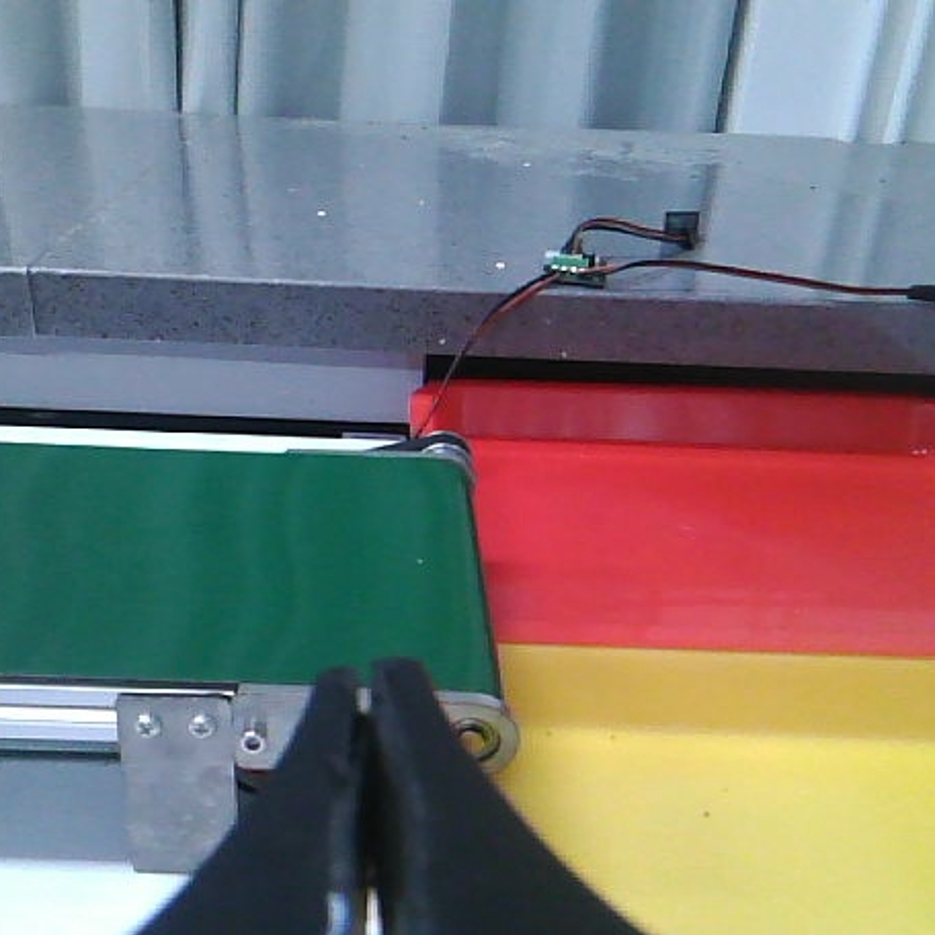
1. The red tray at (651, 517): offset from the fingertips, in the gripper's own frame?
14.4 cm to the right, 13.6 cm down and 38.4 cm forward
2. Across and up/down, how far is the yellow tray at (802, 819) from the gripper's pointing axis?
14.3 cm to the right and 15.7 cm down
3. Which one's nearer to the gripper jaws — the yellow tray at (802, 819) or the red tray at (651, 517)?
the yellow tray
